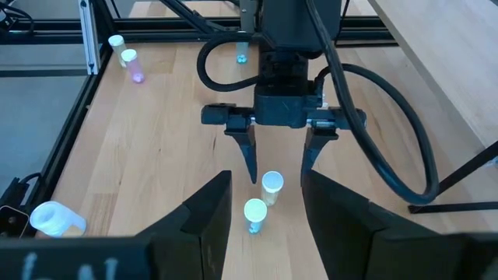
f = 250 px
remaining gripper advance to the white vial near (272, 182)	17.9 cm.
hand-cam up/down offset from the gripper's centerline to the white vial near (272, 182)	Down: 10.8 cm.
